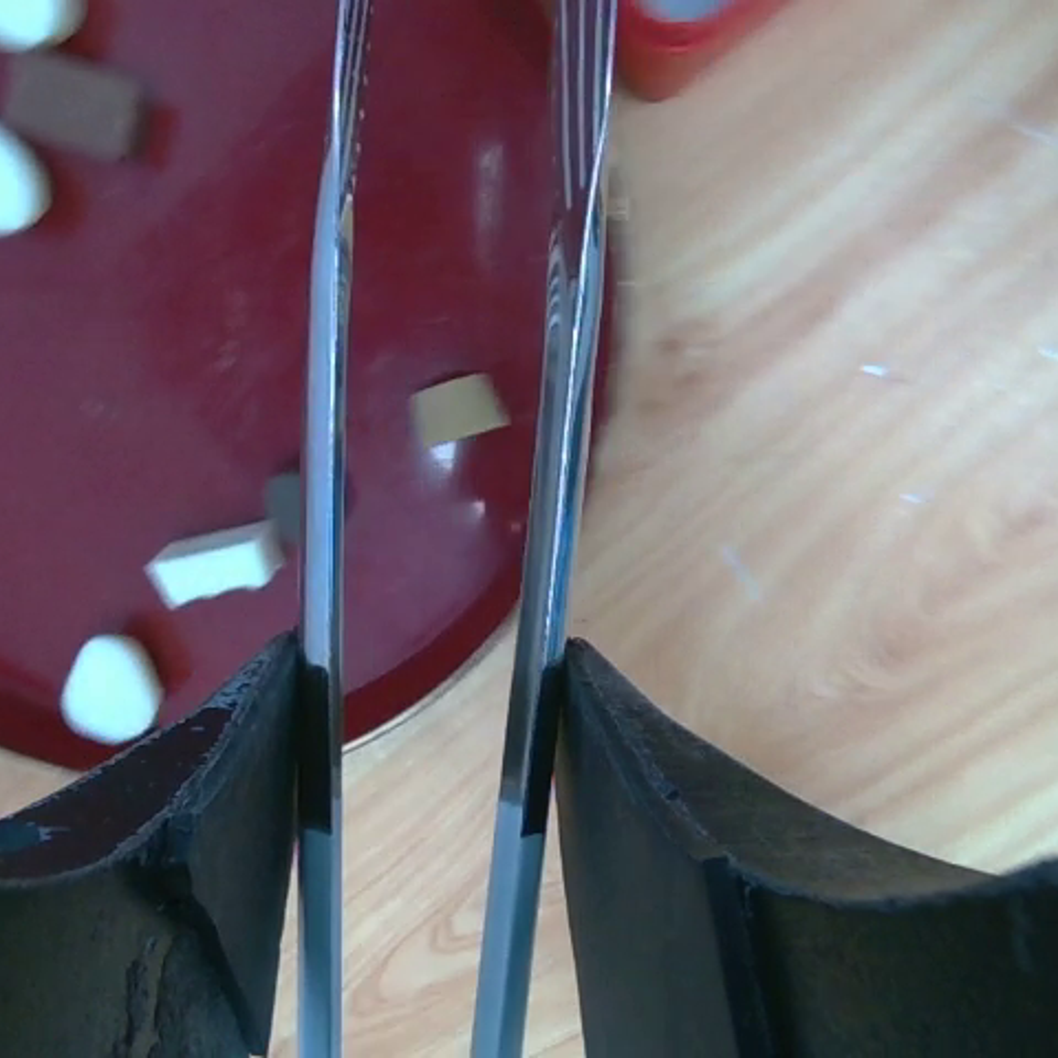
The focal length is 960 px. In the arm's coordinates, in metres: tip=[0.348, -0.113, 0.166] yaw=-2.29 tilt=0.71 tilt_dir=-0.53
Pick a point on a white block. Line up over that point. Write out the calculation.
White block: at (219, 563)
Spot straight below the gripper: (510, 502)
Offset right in the picture: about -0.087 m
Offset up in the picture: about -0.019 m
Picture right, in the arm's axes = (cos(yaw), sin(yaw)) = (cos(-2.29), sin(-2.29)) = (-0.659, -0.752)
Picture up, in the arm's axes = (-sin(yaw), cos(yaw)) = (0.752, -0.659)
Move = offset right * picture right + offset up * picture up = -0.087 * (-0.659, -0.752) + (-0.019) * (0.752, -0.659) = (0.043, 0.078) m
Target = tip + move = (0.348, -0.113) + (0.043, 0.078) = (0.391, -0.035) m
Distance to move = sqrt(0.043^2 + 0.078^2) = 0.089 m
Lined up before moving (within 0.02 m)? 0.089 >= 0.02, so no
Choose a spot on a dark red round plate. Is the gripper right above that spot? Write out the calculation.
Dark red round plate: at (76, 351)
Spot straight below the gripper: (510, 502)
Offset right in the picture: about -0.140 m
Offset up in the picture: about 0.044 m
Picture right, in the arm's axes = (cos(yaw), sin(yaw)) = (cos(-2.29), sin(-2.29)) = (-0.659, -0.752)
Picture up, in the arm's axes = (-sin(yaw), cos(yaw)) = (0.752, -0.659)
Move = offset right * picture right + offset up * picture up = -0.140 * (-0.659, -0.752) + 0.044 * (0.752, -0.659) = (0.125, 0.076) m
Target = tip + move = (0.348, -0.113) + (0.125, 0.076) = (0.473, -0.037) m
Distance to move = sqrt(0.125^2 + 0.076^2) = 0.146 m
Lined up (within 0.02 m)? 0.146 >= 0.02, so no
